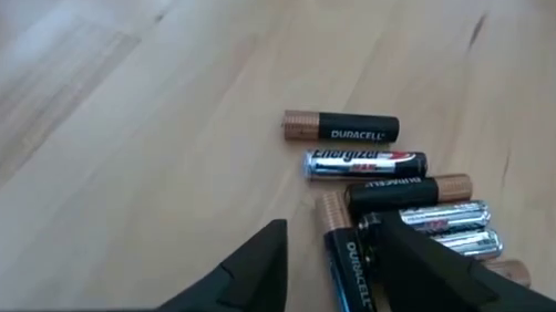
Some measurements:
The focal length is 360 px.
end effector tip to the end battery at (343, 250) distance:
0.4 cm
